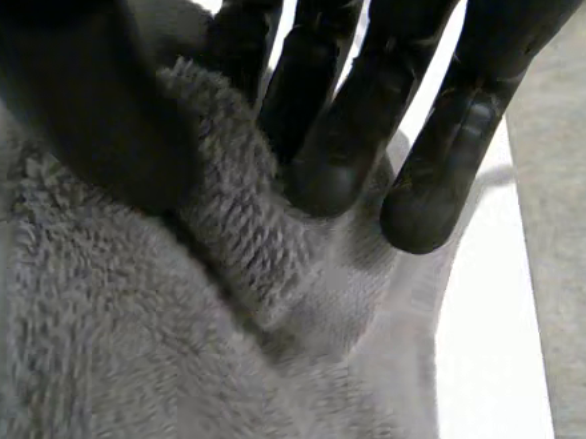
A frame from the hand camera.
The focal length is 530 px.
The distance between the lens and the spot at [552, 143] is 28 in.
Of the spot at [572, 435] and the spot at [538, 185], the camera is closer to the spot at [572, 435].
Looking at the spot at [537, 218] and the spot at [518, 393], the camera sits closer to the spot at [518, 393].
The range from the camera to the spot at [572, 212] is 26 in.
The range from the camera to the spot at [580, 149] is 27 in.
Measured in 3D, the distance from the spot at [537, 218] to the spot at [538, 185] is 2 in.
The spot at [572, 435] and the spot at [580, 149] are 14 in apart.
